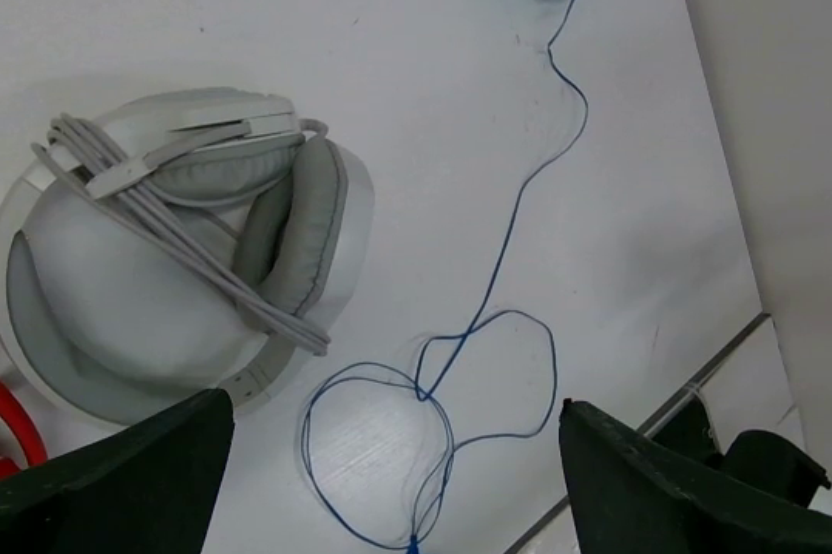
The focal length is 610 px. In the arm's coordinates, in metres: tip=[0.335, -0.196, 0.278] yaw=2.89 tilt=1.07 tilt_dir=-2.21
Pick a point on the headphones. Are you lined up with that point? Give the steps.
Headphones: at (175, 255)
Where the gripper would land, going straight down: (162, 386)
Error right in the image: about -0.012 m, after correcting for the viewing angle (in raw pixels, the point is right of the landing spot)
Error up in the image: about 0.066 m
Image right, in the arm's axes = (cos(yaw), sin(yaw)) = (cos(2.89), sin(2.89)) = (-0.969, 0.249)
Image up, in the arm's axes = (-sin(yaw), cos(yaw)) = (-0.249, -0.969)
Move = error right * image right + error up * image up = -0.012 * (-0.969, 0.249) + 0.066 * (-0.249, -0.969) = (-0.005, -0.067) m
Goal = tip + move = (0.335, -0.196) + (-0.005, -0.067) = (0.330, -0.263) m
Distance to move = sqrt((-0.005)^2 + (-0.067)^2) = 0.067 m
Lined up (within 0.02 m)? 0.067 >= 0.02, so no
